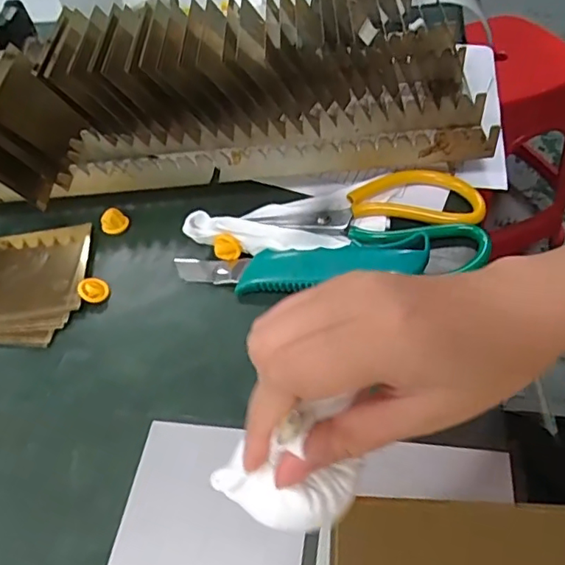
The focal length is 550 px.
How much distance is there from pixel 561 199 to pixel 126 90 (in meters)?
1.077

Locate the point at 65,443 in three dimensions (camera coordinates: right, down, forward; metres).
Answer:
(-0.128, 0.095, 0.333)

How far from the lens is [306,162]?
0.413 m

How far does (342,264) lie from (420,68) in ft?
0.691

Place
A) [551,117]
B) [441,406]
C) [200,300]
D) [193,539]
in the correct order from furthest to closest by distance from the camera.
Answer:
1. [551,117]
2. [200,300]
3. [193,539]
4. [441,406]

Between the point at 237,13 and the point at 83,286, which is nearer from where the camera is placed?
the point at 83,286

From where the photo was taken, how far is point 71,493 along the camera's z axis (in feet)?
1.032

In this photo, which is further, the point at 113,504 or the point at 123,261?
the point at 123,261

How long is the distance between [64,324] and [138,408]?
0.089m

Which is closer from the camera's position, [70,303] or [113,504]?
[113,504]

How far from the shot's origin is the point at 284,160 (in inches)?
16.26

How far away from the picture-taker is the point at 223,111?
40.7 centimetres

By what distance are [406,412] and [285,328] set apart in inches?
2.19

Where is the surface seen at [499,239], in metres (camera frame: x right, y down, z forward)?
(0.453, -0.089, 1.122)

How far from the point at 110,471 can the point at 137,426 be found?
2.8 cm

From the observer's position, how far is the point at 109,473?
32.2cm

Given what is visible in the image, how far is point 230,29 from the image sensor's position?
0.450 meters

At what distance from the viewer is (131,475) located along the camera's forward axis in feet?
1.054

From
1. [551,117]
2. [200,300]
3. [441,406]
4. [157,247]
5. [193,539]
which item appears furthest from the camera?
[551,117]

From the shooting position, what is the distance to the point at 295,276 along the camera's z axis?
14.73 inches

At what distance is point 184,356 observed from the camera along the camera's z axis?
1.185 feet

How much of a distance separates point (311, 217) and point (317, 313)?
210 mm

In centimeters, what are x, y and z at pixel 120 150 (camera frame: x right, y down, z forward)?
(-13.3, -10.8, 45.2)
